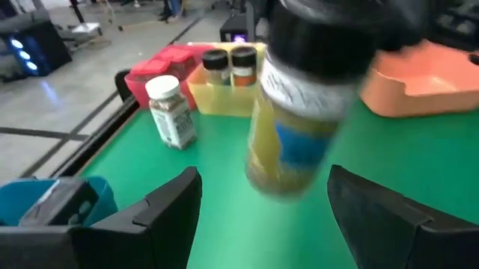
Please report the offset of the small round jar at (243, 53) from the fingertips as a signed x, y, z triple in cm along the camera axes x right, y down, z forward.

-0.7, -15.7, 29.1

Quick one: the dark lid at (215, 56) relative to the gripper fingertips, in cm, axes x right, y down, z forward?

-5.4, -15.3, 29.2

